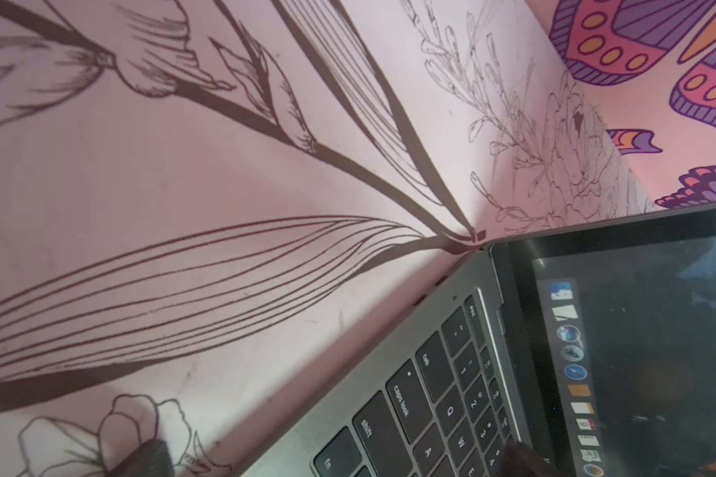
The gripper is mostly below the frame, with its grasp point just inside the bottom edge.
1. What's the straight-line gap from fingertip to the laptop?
14.5 cm away.
